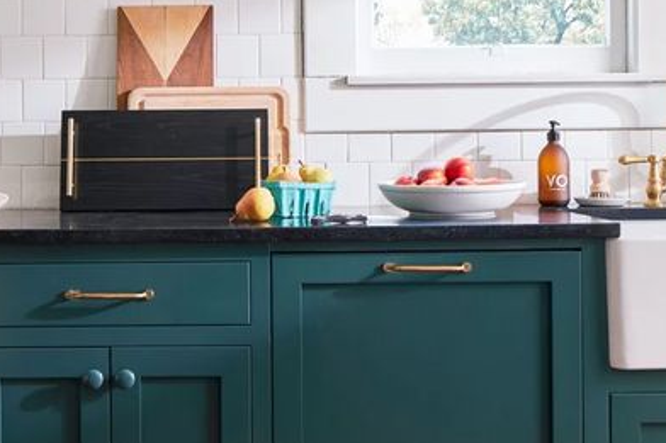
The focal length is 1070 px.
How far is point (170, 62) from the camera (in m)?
3.08
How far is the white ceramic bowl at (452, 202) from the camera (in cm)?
254.1
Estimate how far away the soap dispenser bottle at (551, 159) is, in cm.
291.2
